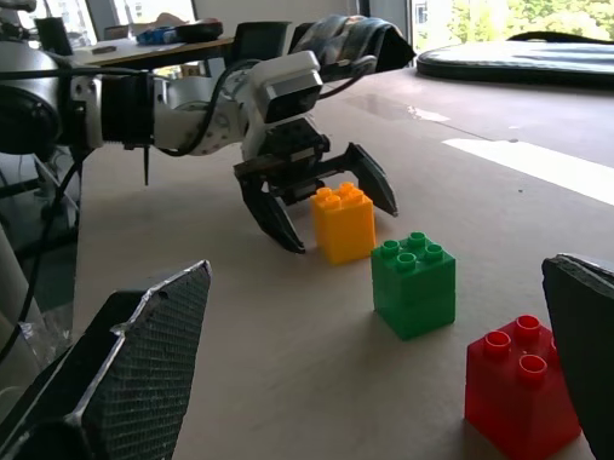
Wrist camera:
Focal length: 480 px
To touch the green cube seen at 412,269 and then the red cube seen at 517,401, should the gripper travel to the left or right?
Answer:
right
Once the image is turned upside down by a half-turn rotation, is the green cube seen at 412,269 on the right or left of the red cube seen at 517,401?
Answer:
right
